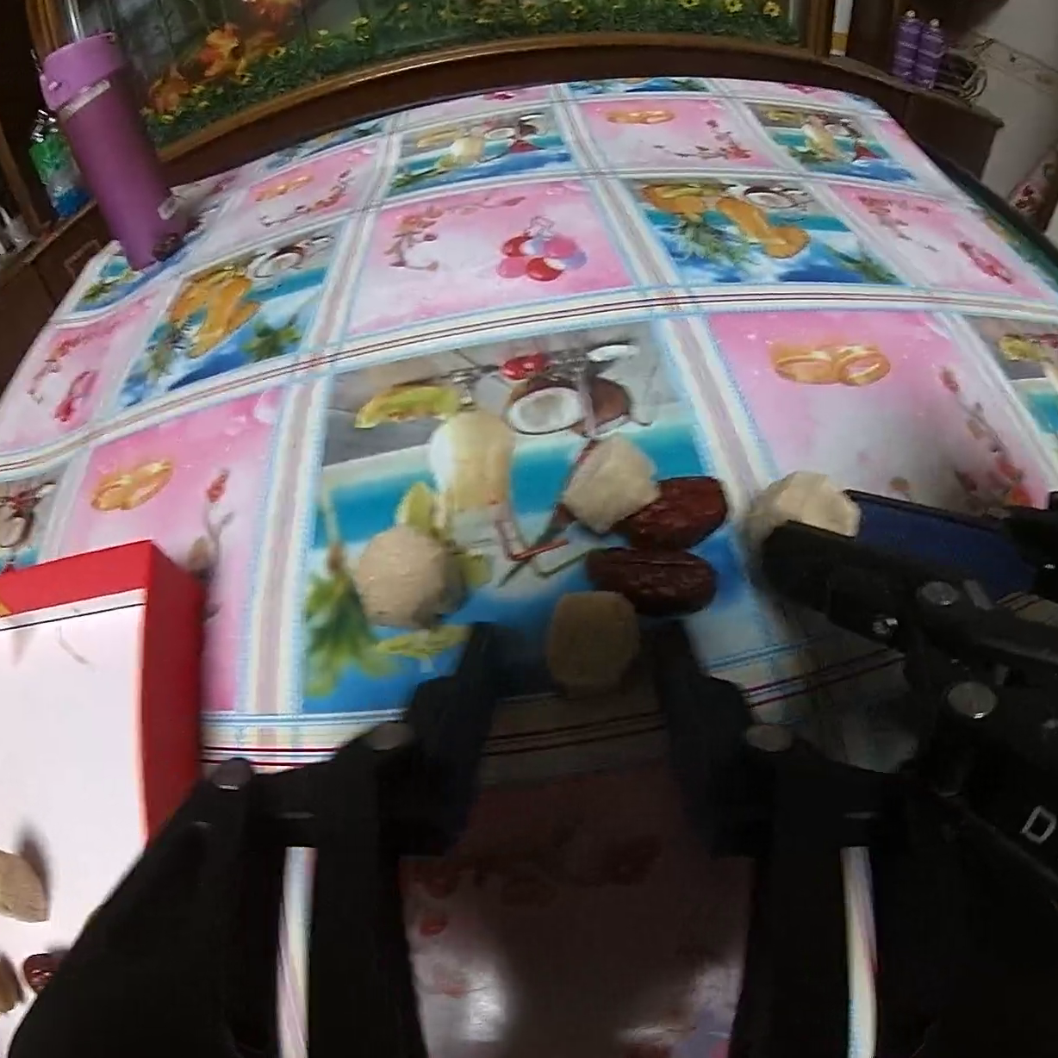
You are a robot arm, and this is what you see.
<question>Which direction must the red box @ (x=175, y=626) be moved, horizontally, to be centred in the photograph?</question>
<answer>right</answer>
<question>Toward which side of the frame must the tan fruit chunk be moved to get to the red box @ (x=175, y=626)? Say left or right.</question>
<answer>left</answer>
<question>is the tan fruit chunk more than 4 centimeters across
True or false?</question>
<answer>False.</answer>
